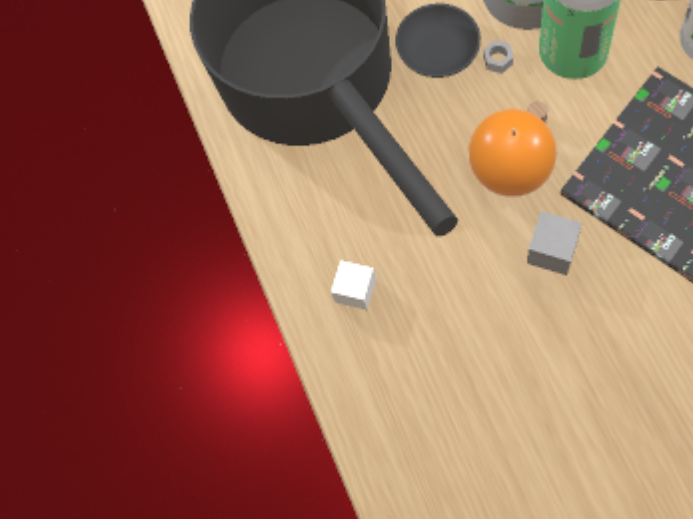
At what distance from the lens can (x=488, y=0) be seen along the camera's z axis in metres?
0.954

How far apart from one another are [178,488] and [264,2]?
887mm

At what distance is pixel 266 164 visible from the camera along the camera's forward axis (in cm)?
94.0

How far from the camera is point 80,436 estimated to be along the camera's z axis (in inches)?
65.73

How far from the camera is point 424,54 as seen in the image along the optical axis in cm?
95.5

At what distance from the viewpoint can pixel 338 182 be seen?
92.5cm

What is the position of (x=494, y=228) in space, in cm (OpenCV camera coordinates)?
(13.0, -2.7, 89.2)

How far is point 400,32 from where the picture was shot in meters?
0.949

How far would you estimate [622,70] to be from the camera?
36.62 inches

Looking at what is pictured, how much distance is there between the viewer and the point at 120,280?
5.747 ft

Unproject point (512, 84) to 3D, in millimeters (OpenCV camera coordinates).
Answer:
(155, -163, 939)

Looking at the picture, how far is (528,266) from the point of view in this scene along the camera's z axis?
877 millimetres

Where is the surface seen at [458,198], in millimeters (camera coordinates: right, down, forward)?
(100, -54, 906)
